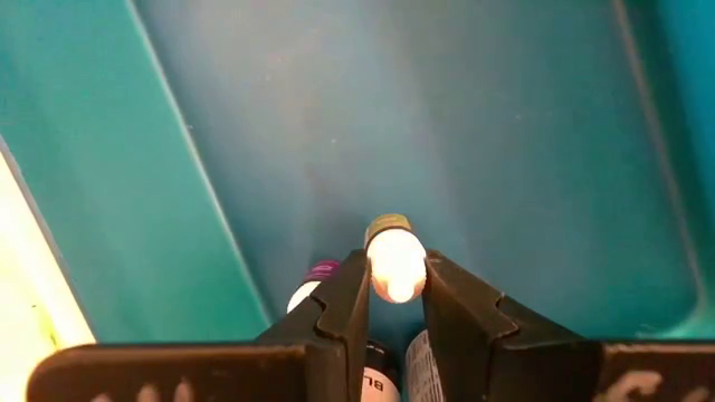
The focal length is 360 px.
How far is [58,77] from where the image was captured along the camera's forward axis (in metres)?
0.147

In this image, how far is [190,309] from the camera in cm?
15.5

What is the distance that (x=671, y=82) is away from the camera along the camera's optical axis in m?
0.121

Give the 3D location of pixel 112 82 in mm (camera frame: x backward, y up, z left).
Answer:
(-145, 49, 101)

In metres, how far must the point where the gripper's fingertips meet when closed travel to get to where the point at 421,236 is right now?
0.036

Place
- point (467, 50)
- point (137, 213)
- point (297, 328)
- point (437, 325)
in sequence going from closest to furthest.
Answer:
point (297, 328) → point (437, 325) → point (467, 50) → point (137, 213)

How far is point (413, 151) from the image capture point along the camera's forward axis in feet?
0.454

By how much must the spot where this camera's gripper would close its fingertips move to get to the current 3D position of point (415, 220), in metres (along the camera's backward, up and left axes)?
(-0.033, 0.011, -0.010)

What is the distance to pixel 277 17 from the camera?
136 mm

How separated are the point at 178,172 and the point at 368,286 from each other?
103 millimetres

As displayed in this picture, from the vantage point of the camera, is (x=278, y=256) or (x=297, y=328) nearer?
(x=297, y=328)

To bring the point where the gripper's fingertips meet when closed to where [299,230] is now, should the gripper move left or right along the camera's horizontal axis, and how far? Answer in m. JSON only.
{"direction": "left", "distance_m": 0.035}

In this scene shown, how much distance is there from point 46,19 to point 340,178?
135 mm

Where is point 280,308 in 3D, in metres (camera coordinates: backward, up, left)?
(-0.152, -0.045, 0.034)

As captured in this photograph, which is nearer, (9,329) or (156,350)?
(156,350)

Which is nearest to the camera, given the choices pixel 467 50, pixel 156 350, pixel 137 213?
pixel 156 350

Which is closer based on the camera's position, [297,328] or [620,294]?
[297,328]

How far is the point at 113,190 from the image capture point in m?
0.152

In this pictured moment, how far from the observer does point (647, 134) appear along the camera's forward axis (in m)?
0.130

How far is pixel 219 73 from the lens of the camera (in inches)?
5.51

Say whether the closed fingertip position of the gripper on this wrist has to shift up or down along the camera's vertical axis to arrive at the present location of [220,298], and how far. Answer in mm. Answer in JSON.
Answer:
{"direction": "down", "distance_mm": 23}

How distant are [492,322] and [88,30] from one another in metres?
0.179

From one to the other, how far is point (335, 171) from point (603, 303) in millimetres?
117

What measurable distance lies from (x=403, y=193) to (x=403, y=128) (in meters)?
0.025

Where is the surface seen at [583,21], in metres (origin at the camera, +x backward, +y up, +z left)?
(-0.127, 0.064, -0.079)

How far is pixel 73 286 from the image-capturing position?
0.523 feet

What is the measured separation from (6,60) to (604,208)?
0.245 meters
